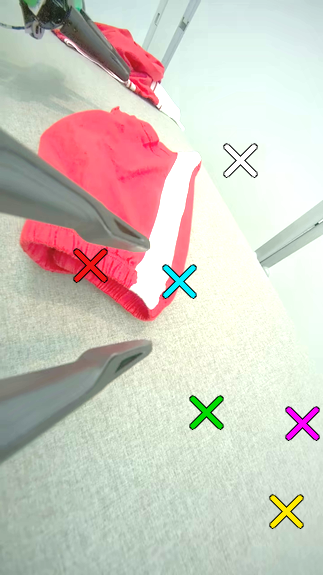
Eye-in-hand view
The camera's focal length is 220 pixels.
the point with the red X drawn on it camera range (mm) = 143
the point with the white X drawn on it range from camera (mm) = 689
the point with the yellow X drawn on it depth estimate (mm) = 179
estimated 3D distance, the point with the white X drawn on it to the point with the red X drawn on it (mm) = 730
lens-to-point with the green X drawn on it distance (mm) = 180
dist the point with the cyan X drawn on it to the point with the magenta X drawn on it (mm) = 212
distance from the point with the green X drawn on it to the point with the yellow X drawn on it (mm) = 113
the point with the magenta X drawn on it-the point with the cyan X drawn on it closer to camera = point with the cyan X drawn on it
